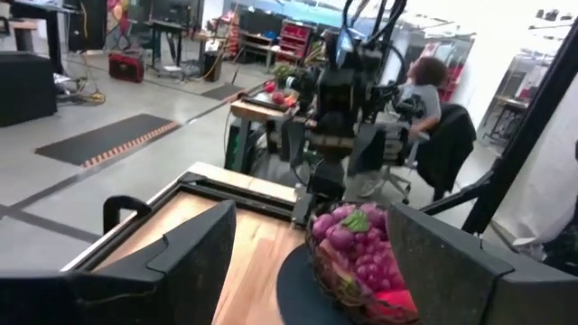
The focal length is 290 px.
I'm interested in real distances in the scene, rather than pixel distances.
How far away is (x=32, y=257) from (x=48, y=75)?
2296 mm

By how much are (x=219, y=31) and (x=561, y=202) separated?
212.75 inches

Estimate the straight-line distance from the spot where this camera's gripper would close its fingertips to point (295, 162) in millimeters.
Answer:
296

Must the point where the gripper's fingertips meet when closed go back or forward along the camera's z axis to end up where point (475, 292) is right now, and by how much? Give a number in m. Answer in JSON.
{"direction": "back", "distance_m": 0.046}

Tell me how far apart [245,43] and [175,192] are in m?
5.274

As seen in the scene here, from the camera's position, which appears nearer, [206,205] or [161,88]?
[206,205]

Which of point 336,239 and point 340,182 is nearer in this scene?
point 336,239

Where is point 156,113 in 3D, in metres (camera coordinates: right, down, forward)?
(-1.755, -0.674, 3.810)

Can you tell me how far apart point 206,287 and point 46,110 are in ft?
12.732

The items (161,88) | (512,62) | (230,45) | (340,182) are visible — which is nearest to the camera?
(340,182)

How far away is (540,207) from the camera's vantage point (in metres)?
2.464

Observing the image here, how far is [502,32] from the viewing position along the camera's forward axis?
3886 mm

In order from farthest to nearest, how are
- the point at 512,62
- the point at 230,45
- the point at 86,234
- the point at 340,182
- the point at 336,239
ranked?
1. the point at 230,45
2. the point at 512,62
3. the point at 86,234
4. the point at 340,182
5. the point at 336,239

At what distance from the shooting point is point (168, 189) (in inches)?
29.39

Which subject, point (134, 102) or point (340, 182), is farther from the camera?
point (134, 102)

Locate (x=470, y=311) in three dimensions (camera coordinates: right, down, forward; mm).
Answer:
(41, 33, 65)

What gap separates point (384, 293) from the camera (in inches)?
19.03

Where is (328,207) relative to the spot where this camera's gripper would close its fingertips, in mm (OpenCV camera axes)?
(81, 84, 601)

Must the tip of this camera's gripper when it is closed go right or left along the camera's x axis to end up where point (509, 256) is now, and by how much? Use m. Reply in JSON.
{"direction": "right", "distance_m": 0.040}

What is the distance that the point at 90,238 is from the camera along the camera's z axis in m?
1.668

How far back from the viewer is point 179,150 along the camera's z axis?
9.740ft

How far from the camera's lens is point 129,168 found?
8.078 ft

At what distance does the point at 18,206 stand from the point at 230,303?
6.642ft

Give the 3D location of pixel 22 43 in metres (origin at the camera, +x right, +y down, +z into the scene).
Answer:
(-2.856, -1.287, 3.078)

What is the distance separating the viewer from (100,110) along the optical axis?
3.497 meters

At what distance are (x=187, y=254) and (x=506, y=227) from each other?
338.5cm

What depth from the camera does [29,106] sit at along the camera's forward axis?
279.1cm
